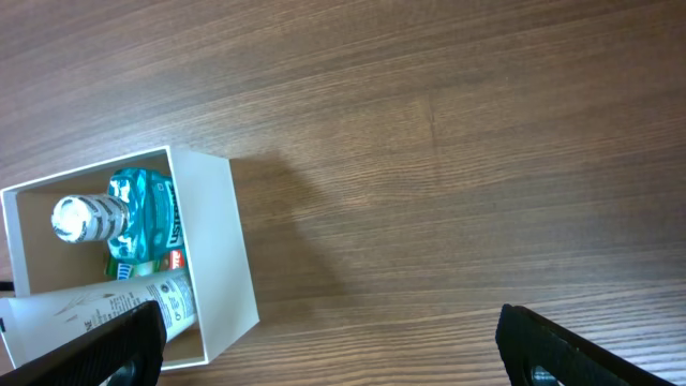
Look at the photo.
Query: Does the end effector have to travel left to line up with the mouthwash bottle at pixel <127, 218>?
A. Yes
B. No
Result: A. Yes
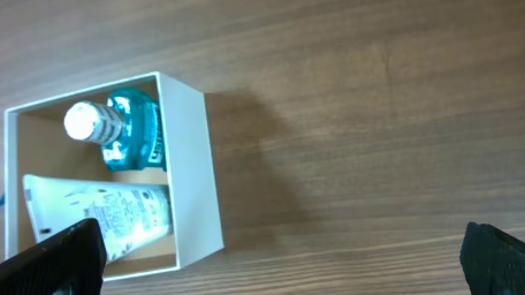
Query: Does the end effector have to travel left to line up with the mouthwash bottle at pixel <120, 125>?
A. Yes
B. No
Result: A. Yes
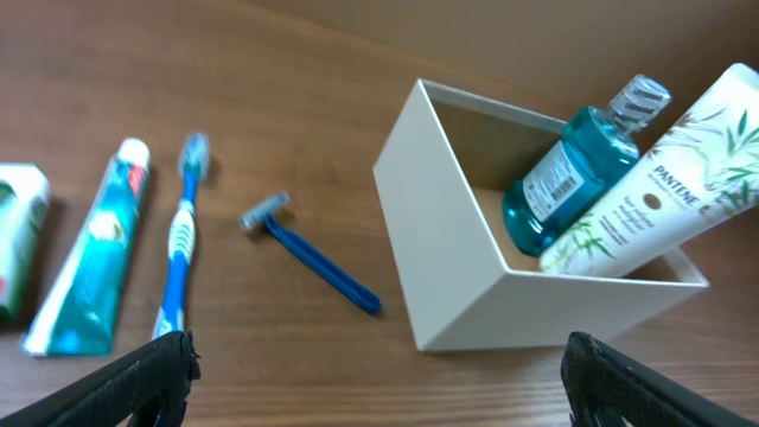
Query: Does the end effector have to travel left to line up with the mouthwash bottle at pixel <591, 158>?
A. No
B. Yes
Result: A. No
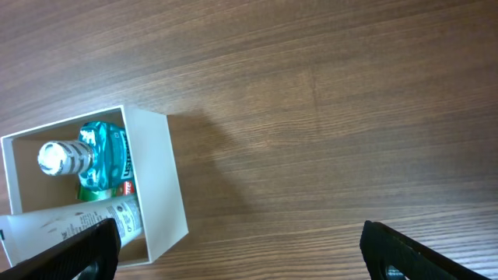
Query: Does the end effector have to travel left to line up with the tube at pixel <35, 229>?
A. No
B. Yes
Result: B. Yes
